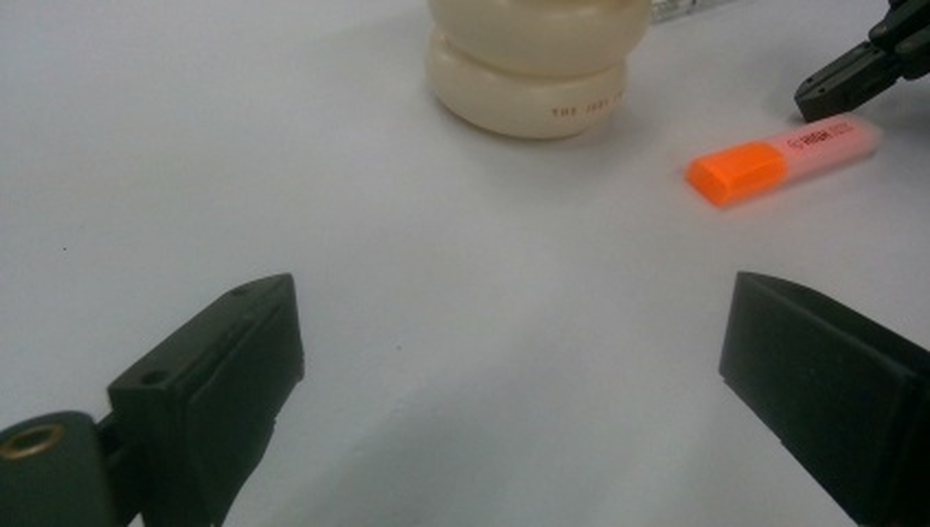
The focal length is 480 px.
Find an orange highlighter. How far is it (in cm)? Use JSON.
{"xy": [746, 170], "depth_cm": 21.1}
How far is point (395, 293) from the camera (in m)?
0.168
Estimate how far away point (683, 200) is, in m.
0.214
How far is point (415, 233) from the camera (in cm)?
18.6
